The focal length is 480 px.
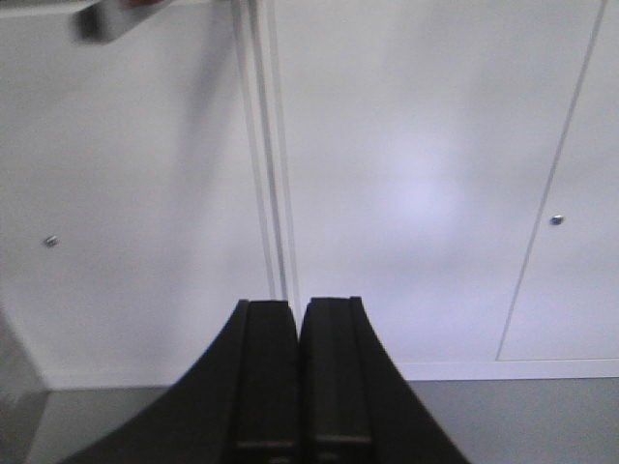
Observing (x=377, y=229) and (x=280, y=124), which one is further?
(x=377, y=229)

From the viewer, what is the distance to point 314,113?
743 millimetres

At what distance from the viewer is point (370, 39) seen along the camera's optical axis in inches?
26.78

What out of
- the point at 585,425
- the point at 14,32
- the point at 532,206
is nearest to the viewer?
the point at 14,32

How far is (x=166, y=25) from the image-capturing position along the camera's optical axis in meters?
0.651

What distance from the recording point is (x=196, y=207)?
817 mm

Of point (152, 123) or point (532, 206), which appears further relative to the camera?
point (532, 206)

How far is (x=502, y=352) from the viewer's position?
3.400 feet

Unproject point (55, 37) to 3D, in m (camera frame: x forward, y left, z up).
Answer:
(0.662, 0.336, 0.239)

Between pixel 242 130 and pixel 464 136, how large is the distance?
34.8 centimetres

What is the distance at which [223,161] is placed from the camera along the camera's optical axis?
767 millimetres

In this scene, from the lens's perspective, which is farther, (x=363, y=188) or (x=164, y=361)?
(x=164, y=361)

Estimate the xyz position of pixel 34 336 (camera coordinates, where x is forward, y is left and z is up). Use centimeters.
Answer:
(102.0, 56.4, -27.0)

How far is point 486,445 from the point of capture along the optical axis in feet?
3.088

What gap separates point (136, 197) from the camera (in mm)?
810

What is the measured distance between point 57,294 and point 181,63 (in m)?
0.555

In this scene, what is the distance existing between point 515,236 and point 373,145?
0.341m

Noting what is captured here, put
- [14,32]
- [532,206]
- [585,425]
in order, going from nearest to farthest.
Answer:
[14,32] → [532,206] → [585,425]

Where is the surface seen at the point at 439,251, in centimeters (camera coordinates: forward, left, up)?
(88.1, -25.8, -7.7)

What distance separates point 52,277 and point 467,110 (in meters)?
0.806

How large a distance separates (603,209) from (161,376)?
95.2 cm

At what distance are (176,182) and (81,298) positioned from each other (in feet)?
1.167

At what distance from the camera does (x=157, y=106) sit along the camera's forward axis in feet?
2.348
